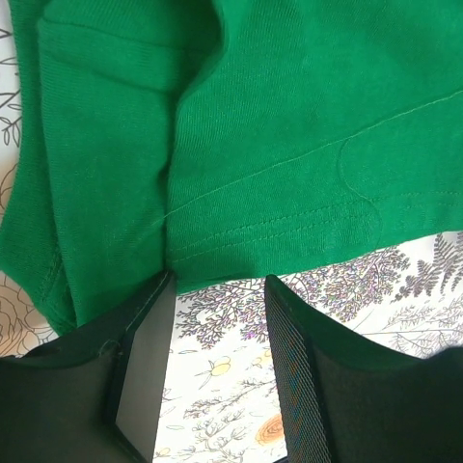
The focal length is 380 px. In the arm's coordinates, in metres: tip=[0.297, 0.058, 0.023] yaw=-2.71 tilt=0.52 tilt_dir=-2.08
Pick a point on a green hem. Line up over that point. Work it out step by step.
Green hem: at (305, 239)
Where the gripper would land: (214, 277)
Gap right in the picture ≈ 0.039 m
Gap up in the picture ≈ 0.011 m
Picture right, in the arm's axes = (cos(yaw), sin(yaw)) = (cos(-2.71), sin(-2.71)) = (-0.908, -0.418)
Picture up, in the arm's axes = (-sin(yaw), cos(yaw)) = (0.418, -0.908)
Move = gap right × picture right + gap up × picture up = 0.039 × (-0.908, -0.418) + 0.011 × (0.418, -0.908) = (-0.031, -0.026) m
Target = tip + move = (0.297, 0.058) + (-0.031, -0.026) = (0.266, 0.032) m
Length of the move = √((-0.031)² + (-0.026)²) = 0.040 m
Lined up to begin with (within 0.02 m)? 0.040 ≥ 0.02, so no
